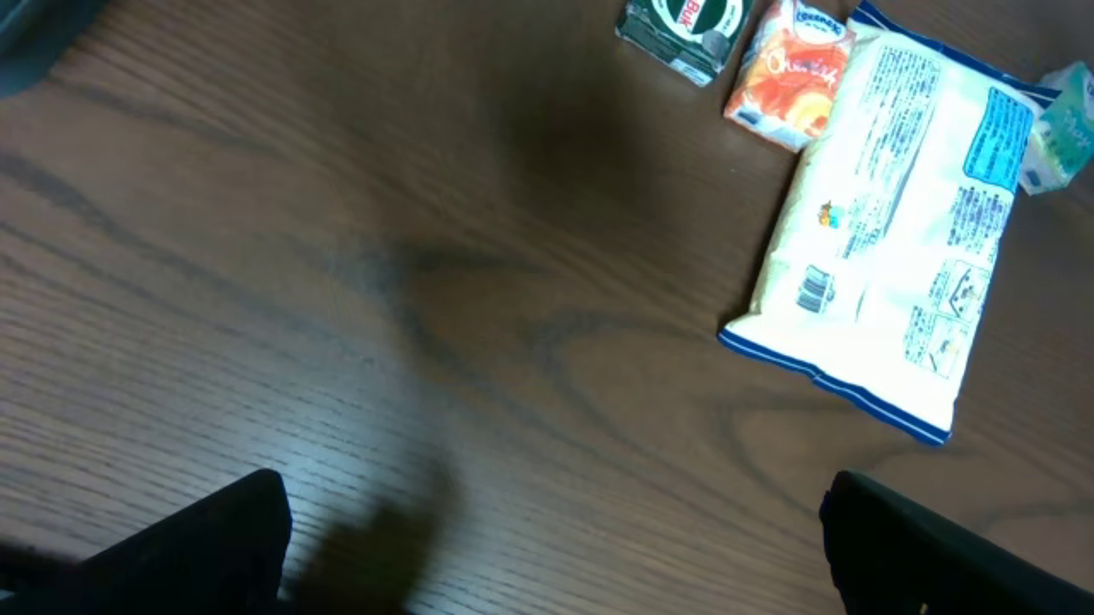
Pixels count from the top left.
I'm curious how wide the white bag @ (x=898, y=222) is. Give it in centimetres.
Just about 11.6 centimetres.
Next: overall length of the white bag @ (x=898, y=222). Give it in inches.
close to 7.9 inches
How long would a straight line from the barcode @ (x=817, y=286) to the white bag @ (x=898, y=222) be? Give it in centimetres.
Straight line: 5.7 centimetres.
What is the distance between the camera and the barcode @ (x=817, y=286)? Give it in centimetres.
About 29.5 centimetres.
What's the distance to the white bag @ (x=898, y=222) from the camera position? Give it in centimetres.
It's about 29.8 centimetres away.
